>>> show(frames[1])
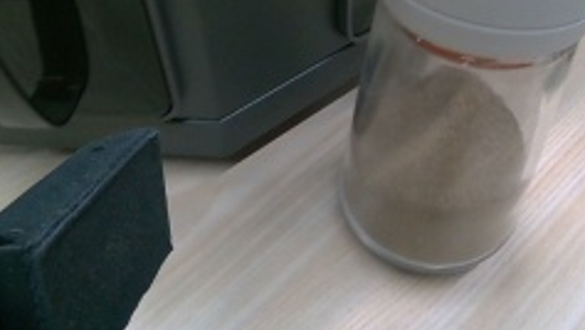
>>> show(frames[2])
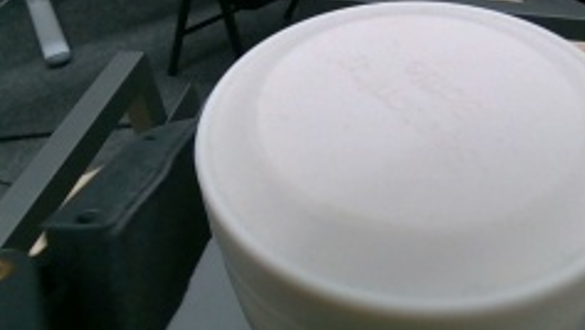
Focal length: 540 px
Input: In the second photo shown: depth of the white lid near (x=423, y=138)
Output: 7.5 cm.
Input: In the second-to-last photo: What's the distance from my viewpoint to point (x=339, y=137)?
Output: 23.6 cm.
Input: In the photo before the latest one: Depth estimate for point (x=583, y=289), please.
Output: 18.3 cm.
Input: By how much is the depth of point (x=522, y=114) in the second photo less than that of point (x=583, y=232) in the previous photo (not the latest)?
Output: 12.2 cm.
